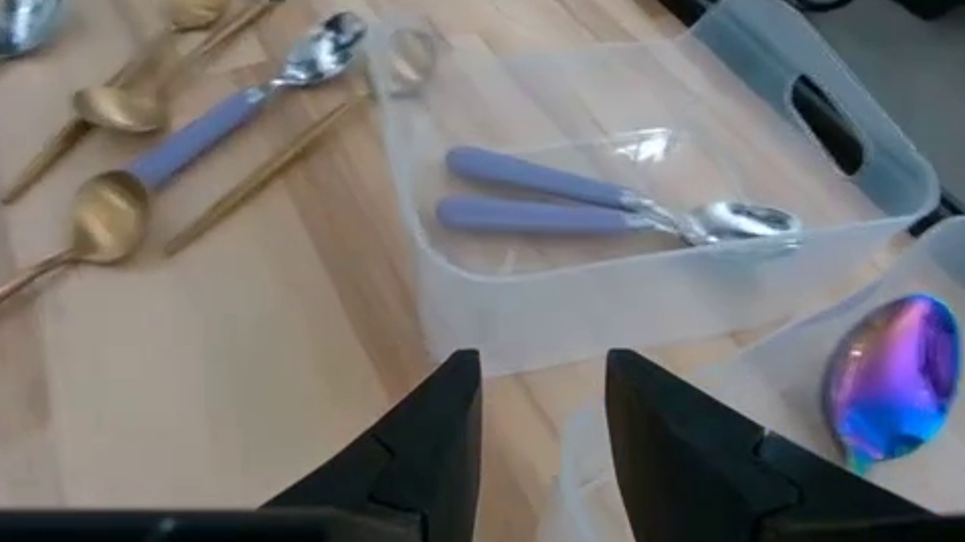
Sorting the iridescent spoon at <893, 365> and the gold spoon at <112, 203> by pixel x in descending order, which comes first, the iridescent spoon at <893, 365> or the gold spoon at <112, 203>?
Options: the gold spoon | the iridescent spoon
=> the iridescent spoon
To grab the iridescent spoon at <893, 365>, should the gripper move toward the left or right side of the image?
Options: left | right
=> right
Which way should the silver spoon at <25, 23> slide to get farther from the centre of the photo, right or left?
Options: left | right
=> left
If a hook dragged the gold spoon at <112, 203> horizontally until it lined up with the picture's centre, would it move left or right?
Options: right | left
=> right
